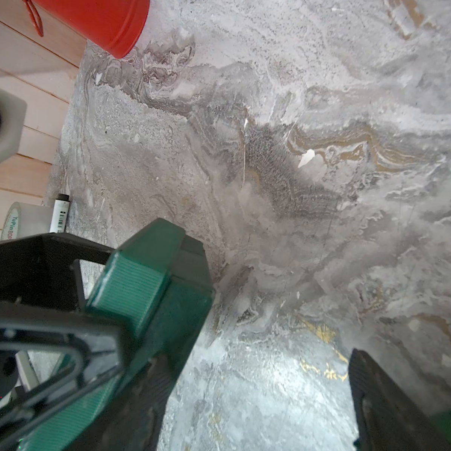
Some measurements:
[request] How far does the TCP still need to travel forward to reach the level of the tape roll at (x=27, y=221)?
[reply] 0.254 m
[request] Should the end effector go left or right so it's aligned with the tape roll at (x=27, y=221)?
[reply] left
